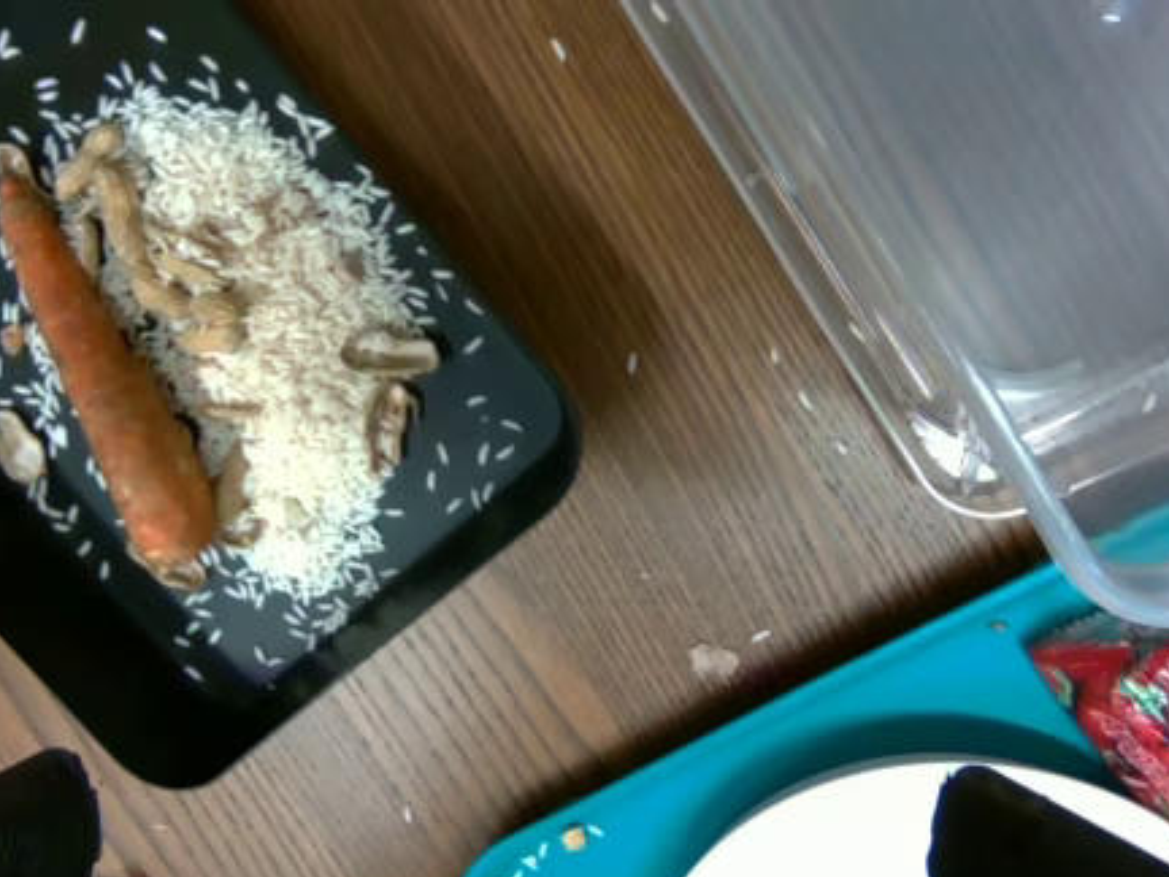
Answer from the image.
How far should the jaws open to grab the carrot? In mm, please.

roughly 22 millimeters

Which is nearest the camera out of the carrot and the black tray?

the carrot

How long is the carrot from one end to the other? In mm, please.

roughly 137 millimeters

